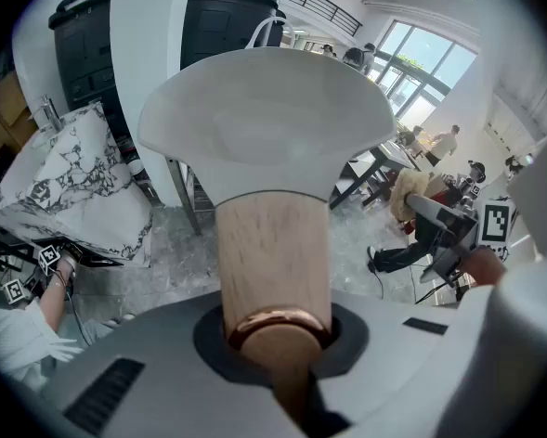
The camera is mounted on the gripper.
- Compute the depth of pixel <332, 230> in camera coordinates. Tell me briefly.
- The depth is 4.3 ft.
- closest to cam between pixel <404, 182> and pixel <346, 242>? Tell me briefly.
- Pretty sure it's pixel <404, 182>.
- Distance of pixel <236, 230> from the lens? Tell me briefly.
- Close to 0.2 ft.
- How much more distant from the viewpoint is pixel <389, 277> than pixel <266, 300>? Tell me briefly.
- That's about 4.1 ft.
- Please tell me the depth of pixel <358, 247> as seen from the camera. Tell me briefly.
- The depth is 4.5 ft.
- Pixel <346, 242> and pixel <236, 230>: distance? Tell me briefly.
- 4.9 ft
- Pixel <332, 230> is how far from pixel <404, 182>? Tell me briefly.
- 4.0 ft
